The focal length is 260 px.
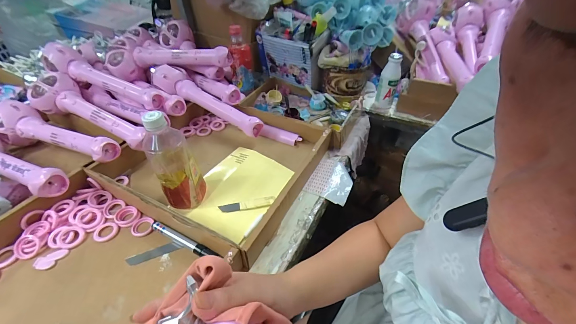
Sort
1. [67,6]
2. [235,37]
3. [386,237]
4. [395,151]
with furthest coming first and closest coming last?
[67,6]
[395,151]
[235,37]
[386,237]

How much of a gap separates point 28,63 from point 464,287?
1.23 m

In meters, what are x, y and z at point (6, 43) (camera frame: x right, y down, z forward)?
(-1.489, -0.630, 1.355)

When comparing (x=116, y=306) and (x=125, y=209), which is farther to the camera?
(x=125, y=209)

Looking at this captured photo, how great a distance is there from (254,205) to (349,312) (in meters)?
0.23

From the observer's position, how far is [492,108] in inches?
8.21

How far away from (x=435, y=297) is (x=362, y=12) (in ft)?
2.48

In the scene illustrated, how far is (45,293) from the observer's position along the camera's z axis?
369mm

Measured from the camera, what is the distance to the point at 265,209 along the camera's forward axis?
1.557 feet

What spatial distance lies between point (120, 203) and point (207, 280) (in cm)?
37.8

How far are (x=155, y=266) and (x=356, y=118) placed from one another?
20.46 inches

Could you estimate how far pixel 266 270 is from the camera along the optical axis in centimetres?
40.0

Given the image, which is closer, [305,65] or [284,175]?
[284,175]

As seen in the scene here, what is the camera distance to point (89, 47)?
676mm

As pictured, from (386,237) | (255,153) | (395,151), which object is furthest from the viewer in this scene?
(395,151)

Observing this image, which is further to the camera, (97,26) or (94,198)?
(97,26)

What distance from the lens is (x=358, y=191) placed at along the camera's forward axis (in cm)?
99.6

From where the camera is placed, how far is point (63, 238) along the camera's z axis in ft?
1.40

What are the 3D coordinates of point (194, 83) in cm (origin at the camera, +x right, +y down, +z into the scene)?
(-24.5, -20.6, 67.1)

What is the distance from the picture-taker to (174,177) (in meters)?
0.42

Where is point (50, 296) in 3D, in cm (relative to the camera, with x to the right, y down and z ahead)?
(-34.1, 19.3, 36.8)

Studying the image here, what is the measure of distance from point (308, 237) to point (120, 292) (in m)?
0.30

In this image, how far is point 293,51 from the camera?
70.8 cm
